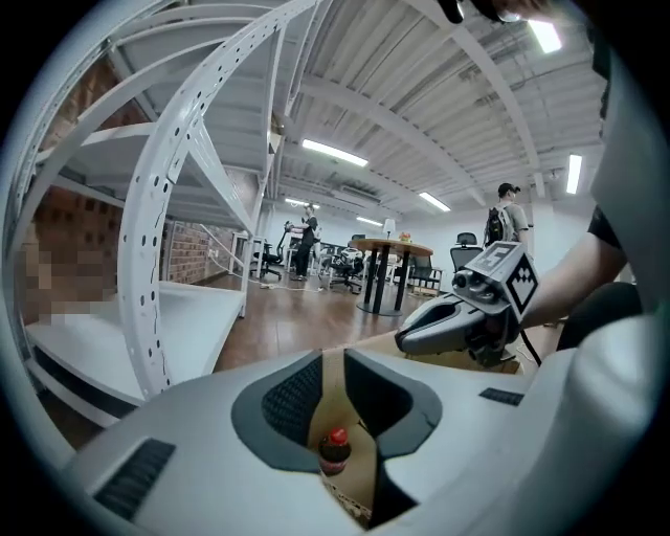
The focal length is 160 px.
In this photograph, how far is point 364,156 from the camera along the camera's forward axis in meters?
3.117

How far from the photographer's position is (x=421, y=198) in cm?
434.9

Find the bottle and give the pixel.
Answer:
(335, 451)

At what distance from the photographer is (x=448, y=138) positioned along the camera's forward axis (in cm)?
202.6

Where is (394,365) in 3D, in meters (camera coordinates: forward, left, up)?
(0.077, -0.033, -0.056)

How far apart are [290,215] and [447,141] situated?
4.374 m

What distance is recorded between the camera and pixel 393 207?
5.203m

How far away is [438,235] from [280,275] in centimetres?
479.1

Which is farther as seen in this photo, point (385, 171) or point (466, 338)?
point (385, 171)

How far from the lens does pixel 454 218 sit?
4134 mm

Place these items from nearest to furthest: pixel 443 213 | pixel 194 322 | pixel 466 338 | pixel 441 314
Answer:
1. pixel 466 338
2. pixel 441 314
3. pixel 194 322
4. pixel 443 213

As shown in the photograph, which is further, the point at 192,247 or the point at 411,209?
the point at 411,209

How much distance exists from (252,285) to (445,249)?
511.4 centimetres

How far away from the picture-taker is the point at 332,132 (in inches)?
99.06

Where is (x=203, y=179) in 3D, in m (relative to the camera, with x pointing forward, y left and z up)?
(0.207, 0.227, 0.149)

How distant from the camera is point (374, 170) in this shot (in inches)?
141.19

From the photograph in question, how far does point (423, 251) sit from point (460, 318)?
1537 mm

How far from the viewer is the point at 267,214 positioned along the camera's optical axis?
4616 millimetres
